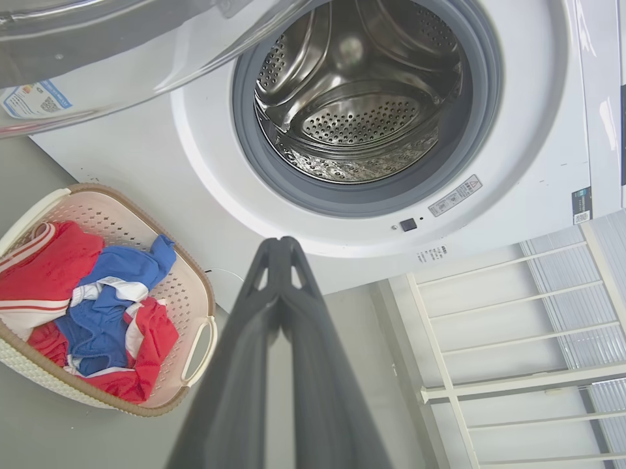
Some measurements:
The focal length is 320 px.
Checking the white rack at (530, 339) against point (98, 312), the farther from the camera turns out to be the white rack at (530, 339).
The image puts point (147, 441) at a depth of 528 millimeters.
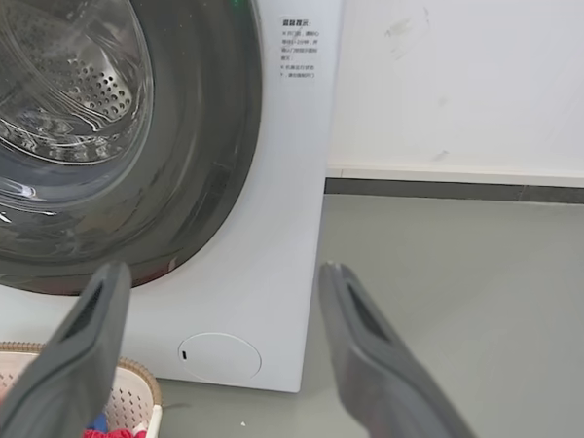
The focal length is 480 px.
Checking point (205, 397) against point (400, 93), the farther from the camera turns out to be point (400, 93).
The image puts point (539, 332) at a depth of 857 millimeters.
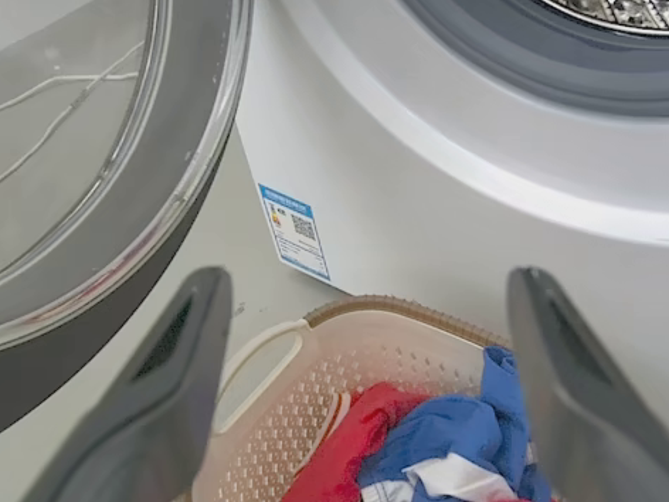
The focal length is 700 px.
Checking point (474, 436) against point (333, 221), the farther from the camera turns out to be point (333, 221).
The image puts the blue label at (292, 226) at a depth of 708 millimeters.
